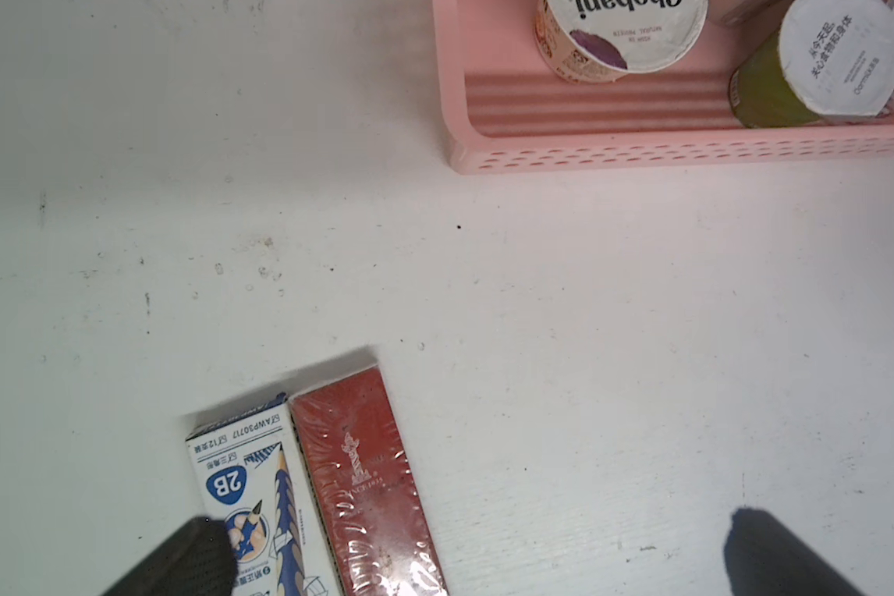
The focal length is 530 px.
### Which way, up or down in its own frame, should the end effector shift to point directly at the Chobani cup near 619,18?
It's up in the gripper's frame.

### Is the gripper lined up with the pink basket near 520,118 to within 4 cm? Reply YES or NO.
YES

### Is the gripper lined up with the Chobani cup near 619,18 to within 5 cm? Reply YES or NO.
NO

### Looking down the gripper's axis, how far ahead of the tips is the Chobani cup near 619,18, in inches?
8.9 in from the fingertips.

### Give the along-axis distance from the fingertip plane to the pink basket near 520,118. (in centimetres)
The pink basket near 520,118: 25.0 cm.

